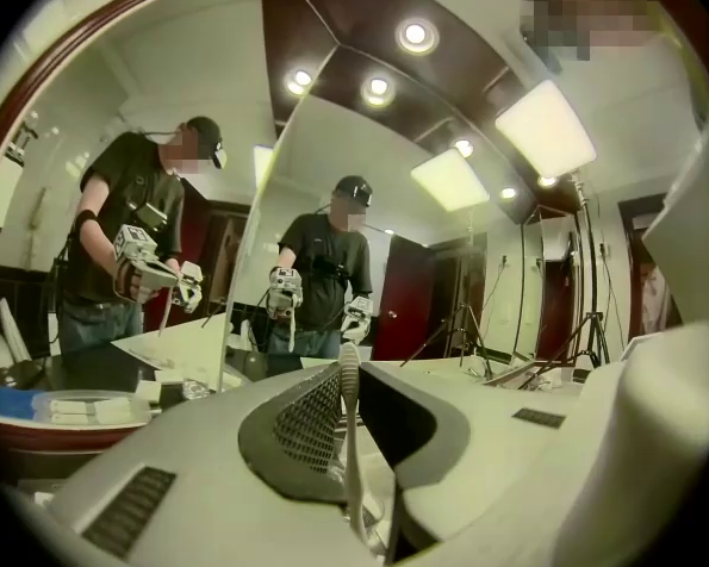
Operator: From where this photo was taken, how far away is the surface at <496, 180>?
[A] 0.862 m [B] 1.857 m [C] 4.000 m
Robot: [A]
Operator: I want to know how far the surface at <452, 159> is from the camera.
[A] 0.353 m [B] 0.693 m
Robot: [B]
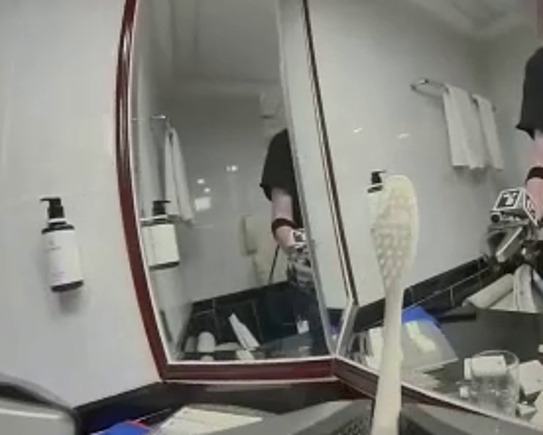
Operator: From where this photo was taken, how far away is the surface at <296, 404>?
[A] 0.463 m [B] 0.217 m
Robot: [A]
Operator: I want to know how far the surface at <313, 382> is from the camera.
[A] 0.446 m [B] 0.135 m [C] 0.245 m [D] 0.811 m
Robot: [A]
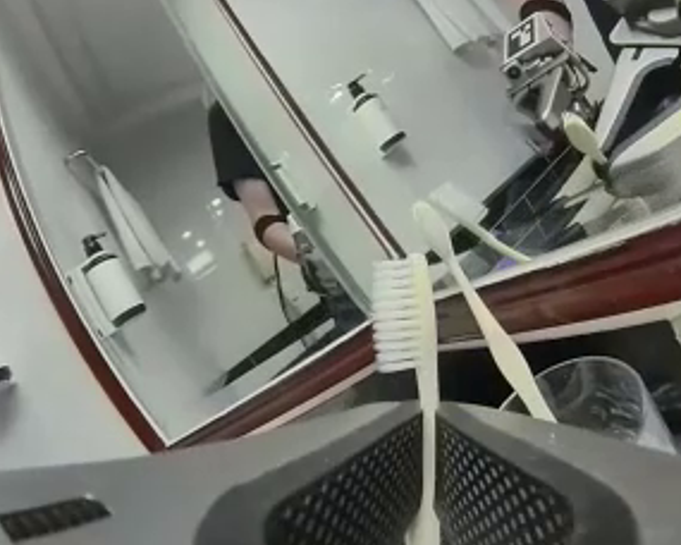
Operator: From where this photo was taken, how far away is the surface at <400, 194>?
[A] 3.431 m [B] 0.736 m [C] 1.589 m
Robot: [B]
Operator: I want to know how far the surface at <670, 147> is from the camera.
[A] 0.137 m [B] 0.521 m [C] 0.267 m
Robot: [A]
